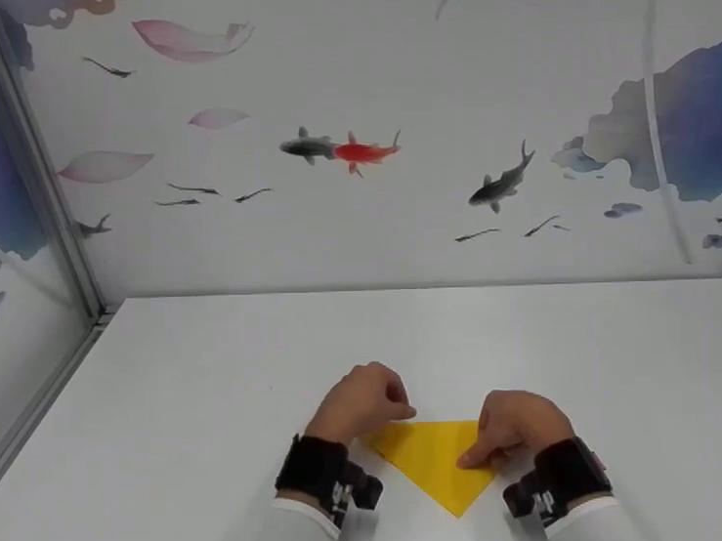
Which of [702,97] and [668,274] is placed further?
[668,274]

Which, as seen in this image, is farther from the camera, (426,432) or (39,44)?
(39,44)

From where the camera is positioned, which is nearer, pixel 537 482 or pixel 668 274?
pixel 537 482

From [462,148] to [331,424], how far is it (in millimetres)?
491

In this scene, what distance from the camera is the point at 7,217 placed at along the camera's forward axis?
80.9 cm

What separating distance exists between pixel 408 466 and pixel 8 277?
63.4cm

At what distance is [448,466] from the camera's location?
0.630 meters

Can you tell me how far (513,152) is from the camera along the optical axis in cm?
82.9

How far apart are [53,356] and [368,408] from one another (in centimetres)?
61.7

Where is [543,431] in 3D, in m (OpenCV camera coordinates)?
(0.188, 0.166, 0.524)

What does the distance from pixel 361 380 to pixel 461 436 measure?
16.1cm

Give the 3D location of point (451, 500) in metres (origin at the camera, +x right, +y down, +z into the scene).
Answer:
(0.106, 0.266, 0.599)

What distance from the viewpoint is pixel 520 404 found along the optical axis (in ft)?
1.816

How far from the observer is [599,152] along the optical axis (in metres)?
0.821

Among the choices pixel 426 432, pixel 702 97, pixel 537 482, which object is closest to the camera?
pixel 537 482

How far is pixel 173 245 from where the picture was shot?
3.080 ft

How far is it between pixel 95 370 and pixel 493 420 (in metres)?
0.589

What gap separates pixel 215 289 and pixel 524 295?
56.8 centimetres

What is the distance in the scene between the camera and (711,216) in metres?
0.865

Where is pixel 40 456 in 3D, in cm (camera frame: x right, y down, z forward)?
(-39.4, 22.9, 68.7)

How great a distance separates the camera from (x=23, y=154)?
815 mm

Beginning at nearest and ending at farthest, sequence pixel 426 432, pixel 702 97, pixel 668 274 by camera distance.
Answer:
pixel 426 432 → pixel 702 97 → pixel 668 274

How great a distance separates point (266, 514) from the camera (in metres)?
0.586
